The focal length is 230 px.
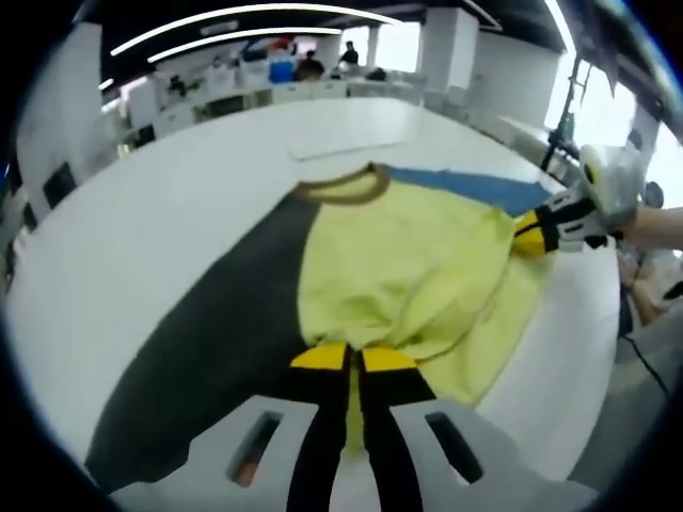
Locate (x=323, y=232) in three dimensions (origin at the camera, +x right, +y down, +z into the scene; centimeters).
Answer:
(-2.7, -1.8, 22.8)

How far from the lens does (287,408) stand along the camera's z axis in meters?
0.055

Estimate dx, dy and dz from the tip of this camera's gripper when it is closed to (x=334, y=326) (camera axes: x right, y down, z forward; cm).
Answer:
(-0.8, 0.1, 2.2)

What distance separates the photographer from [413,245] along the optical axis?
22.1 centimetres

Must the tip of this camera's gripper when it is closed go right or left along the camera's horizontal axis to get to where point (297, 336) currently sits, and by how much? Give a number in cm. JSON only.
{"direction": "left", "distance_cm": 3.5}

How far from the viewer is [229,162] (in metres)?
0.350

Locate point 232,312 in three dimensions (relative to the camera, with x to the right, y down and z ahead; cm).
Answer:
(-9.4, 4.9, 15.8)

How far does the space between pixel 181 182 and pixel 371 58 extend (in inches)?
213.72

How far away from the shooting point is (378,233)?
0.766 ft

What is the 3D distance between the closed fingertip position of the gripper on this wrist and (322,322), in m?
0.031

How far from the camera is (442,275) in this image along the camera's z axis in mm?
183

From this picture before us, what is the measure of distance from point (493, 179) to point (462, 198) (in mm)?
165

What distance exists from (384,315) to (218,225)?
209 mm

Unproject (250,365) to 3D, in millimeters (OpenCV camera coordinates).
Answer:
(-69, 79, 131)

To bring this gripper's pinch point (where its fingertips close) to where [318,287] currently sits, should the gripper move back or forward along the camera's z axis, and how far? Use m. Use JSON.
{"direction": "forward", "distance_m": 0.057}

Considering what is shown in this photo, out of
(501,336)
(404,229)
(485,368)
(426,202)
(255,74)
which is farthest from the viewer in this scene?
(255,74)

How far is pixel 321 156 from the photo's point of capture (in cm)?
37.3

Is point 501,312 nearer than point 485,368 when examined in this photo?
No

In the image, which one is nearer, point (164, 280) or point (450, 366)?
point (450, 366)

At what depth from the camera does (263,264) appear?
0.195m

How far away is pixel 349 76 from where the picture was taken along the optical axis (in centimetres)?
224.6

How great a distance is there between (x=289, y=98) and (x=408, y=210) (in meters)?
2.172

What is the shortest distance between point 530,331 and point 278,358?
22.9 cm

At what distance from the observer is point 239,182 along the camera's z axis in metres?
0.300

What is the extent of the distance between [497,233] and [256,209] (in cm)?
29.3

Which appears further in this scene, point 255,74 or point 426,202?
point 255,74

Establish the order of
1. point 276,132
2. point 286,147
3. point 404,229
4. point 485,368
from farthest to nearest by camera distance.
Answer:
point 276,132, point 286,147, point 404,229, point 485,368
